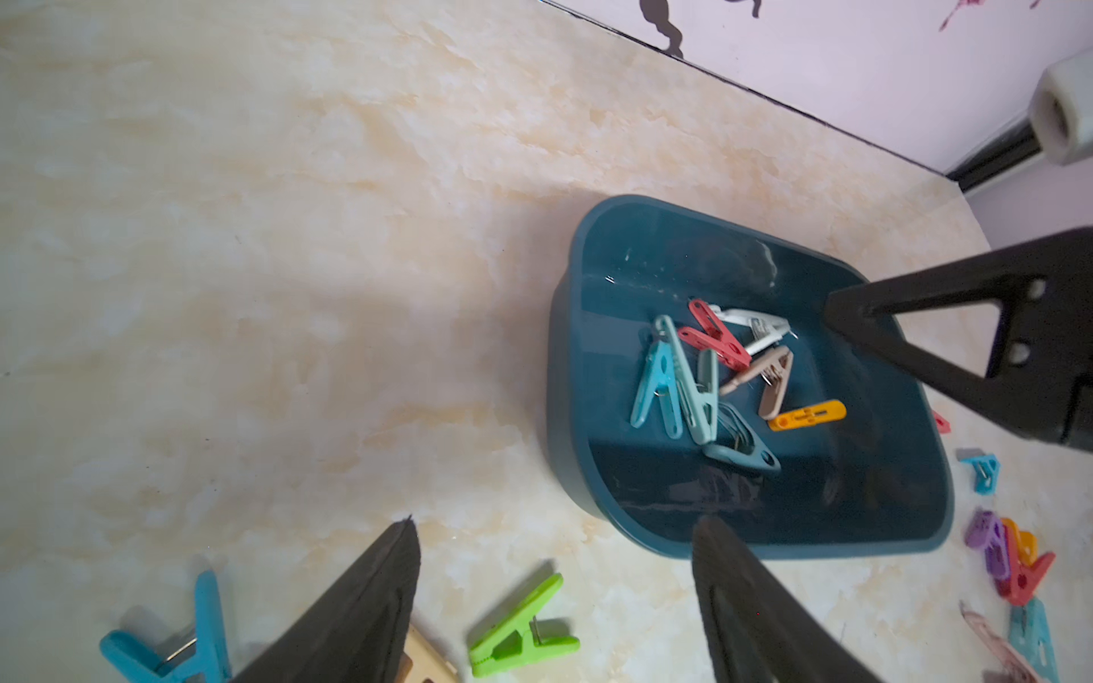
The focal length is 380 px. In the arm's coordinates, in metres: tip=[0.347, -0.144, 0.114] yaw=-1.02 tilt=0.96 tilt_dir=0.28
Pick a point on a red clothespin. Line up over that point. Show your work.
Red clothespin: pixel (715, 337)
Where the gripper would land: (472, 534)
Error right in the picture ≈ 0.160 m
Error up in the picture ≈ 0.114 m
Picture right, in the arm's axes = (cos(yaw), sin(yaw)) = (cos(-1.02), sin(-1.02)) = (0.523, -0.852)
Picture up, in the arm's axes = (-sin(yaw), cos(yaw)) = (0.852, 0.523)
Move = error right × picture right + error up × picture up = 0.160 × (0.523, -0.852) + 0.114 × (0.852, 0.523) = (0.181, -0.077) m
Target = tip + move = (0.347, -0.144) + (0.181, -0.077) = (0.528, -0.221) m
Length of the move = √(0.181² + (-0.077)²) = 0.197 m
Lined up to begin with (within 0.02 m)? 0.197 ≥ 0.02, so no
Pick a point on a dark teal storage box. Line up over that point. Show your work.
Dark teal storage box: pixel (859, 496)
Where the gripper would land: (472, 534)
Error right in the picture ≈ 0.251 m
Error up in the picture ≈ 0.017 m
Picture right, in the arm's axes = (cos(yaw), sin(yaw)) = (cos(-1.02), sin(-1.02)) = (0.523, -0.852)
Picture up, in the arm's axes = (-sin(yaw), cos(yaw)) = (0.852, 0.523)
Move = error right × picture right + error up × picture up = 0.251 × (0.523, -0.852) + 0.017 × (0.852, 0.523) = (0.146, -0.205) m
Target = tip + move = (0.347, -0.144) + (0.146, -0.205) = (0.493, -0.349) m
Length of the move = √(0.146² + (-0.205)²) = 0.252 m
Lined up to begin with (within 0.02 m)? 0.252 ≥ 0.02, so no
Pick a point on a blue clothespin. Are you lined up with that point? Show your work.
Blue clothespin: pixel (127, 653)
Where the gripper would land: (472, 534)
Error right in the picture ≈ -0.112 m
Error up in the picture ≈ -0.032 m
Picture right, in the arm's axes = (cos(yaw), sin(yaw)) = (cos(-1.02), sin(-1.02)) = (0.523, -0.852)
Picture up, in the arm's axes = (-sin(yaw), cos(yaw)) = (0.852, 0.523)
Move = error right × picture right + error up × picture up = -0.112 × (0.523, -0.852) + (-0.032) × (0.852, 0.523) = (-0.086, 0.079) m
Target = tip + move = (0.347, -0.144) + (-0.086, 0.079) = (0.261, -0.065) m
Length of the move = √((-0.086)² + 0.079²) = 0.117 m
Lined up (within 0.02 m)? 0.117 ≥ 0.02, so no
